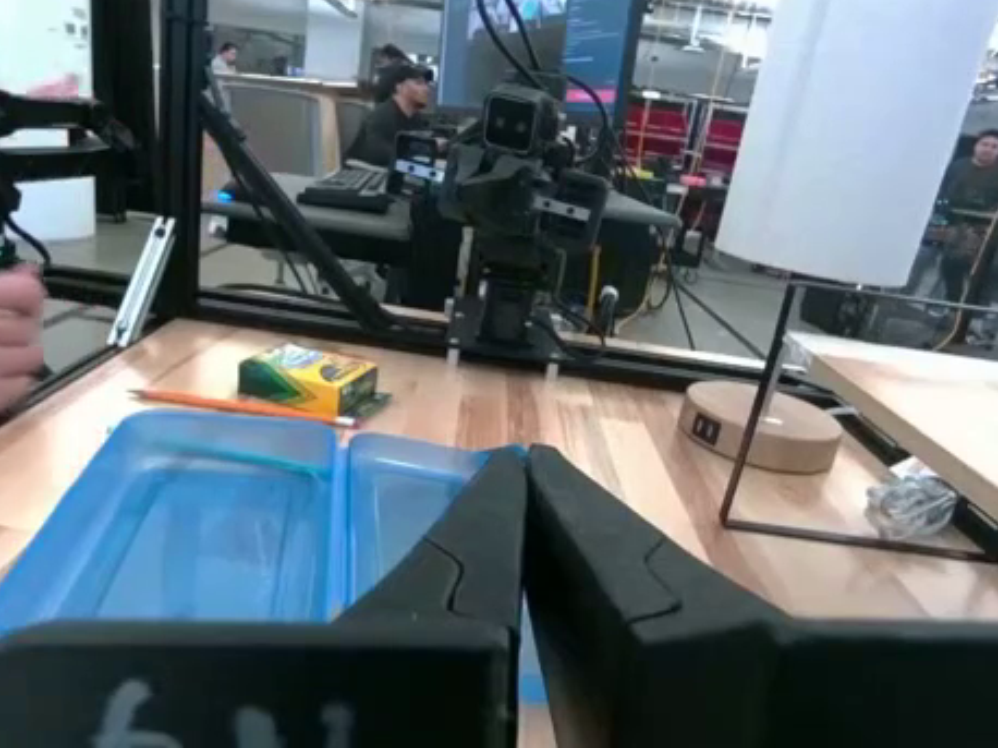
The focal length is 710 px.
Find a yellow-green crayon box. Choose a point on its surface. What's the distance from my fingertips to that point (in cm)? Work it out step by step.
Where the fingertips would meet: at (519, 480), depth ~ 10.9 cm
Yellow-green crayon box: at (301, 378), depth ~ 62.4 cm
Forward = object depth - fingertip depth = 62.4 - 10.9 = 51.5 cm
Right of the fingertips ~ -14.1 cm
Down from the fingertips ~ -0.2 cm
Total distance = sqrt(forward**2 + right**2 + down**2) = sqrt(51.5**2 + (-14.1)**2 + (-0.2)**2) = 53.4 cm
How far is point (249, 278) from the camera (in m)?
0.99
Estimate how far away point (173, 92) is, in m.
0.76
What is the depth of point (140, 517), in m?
0.41
